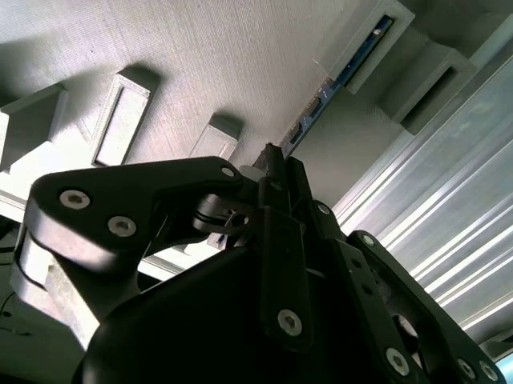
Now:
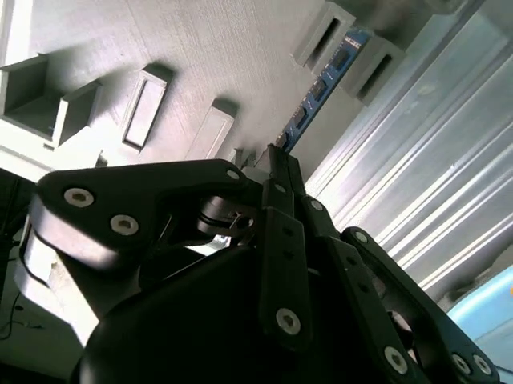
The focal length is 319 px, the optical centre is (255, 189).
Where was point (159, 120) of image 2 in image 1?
[140, 137]
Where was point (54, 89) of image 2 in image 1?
[5, 91]
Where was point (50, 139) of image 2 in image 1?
out of view
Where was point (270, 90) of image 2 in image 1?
[286, 105]
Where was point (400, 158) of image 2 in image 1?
[438, 192]
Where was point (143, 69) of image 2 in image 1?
[120, 72]
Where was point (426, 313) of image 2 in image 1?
on the gripper
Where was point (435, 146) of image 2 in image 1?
[482, 180]
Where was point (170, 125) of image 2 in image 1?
[155, 143]
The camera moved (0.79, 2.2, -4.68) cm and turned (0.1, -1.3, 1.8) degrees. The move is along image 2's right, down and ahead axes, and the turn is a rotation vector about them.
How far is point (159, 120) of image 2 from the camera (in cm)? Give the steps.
Match in image 1: (140, 137)
Lens distortion: small
With the camera's turn undone = (140, 137) rotated by (-0.1, 1.3, -1.8) degrees = (147, 141)
Parallax in y = 141 - 120 = 21 px
Pixels from centre = 141 - 189 = -48 px
Depth = (focal length * move down - pixels from centre * move ahead) / parallax = (319 * 2.2 - (-48) * (-4.68)) / 21 = (701.8 - 224.64) / 21 = 477.16 / 21 = 22.7 cm
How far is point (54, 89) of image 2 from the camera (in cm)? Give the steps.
Match in image 1: (5, 91)
Lens distortion: small
With the camera's turn undone = (5, 91) rotated by (-0.1, 1.3, -1.8) degrees = (14, 101)
Parallax in x = 14 - 54 = -40 px
Pixels from centre = 14 - 255 = -241 px
Depth = (focal length * move right - pixels from centre * move ahead) / parallax = (319 * 0.79 - (-241) * (-4.68)) / (-40) = (252.01 - 1127.88) / (-40) = -875.87 / (-40) = 21.9 cm
